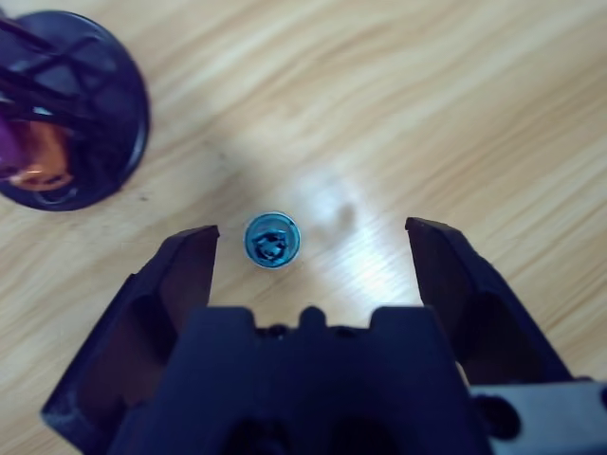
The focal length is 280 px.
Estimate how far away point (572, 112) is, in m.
0.18
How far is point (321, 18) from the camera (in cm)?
16.4
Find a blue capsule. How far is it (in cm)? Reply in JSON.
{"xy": [270, 239], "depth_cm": 16.0}
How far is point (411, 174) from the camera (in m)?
0.18
